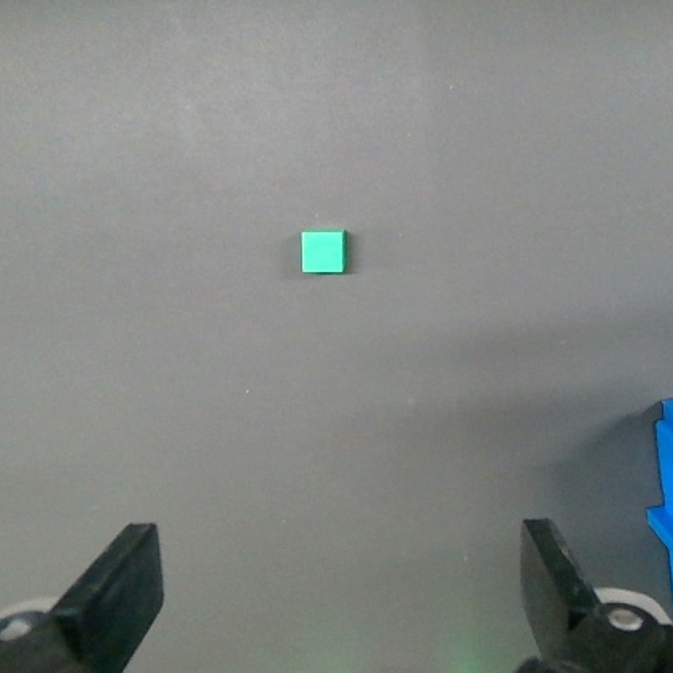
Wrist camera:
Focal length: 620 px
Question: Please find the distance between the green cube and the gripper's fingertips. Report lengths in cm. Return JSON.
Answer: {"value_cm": 40.2}

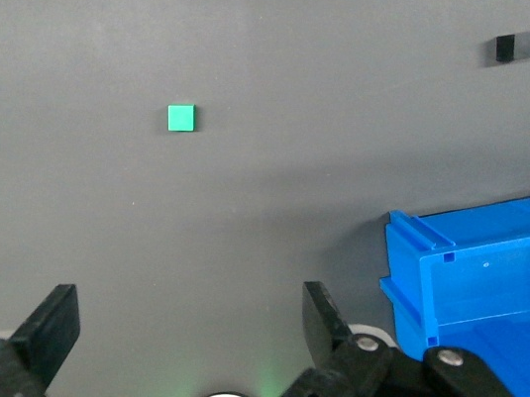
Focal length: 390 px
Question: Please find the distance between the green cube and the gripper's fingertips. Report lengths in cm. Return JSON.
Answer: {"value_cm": 40.6}

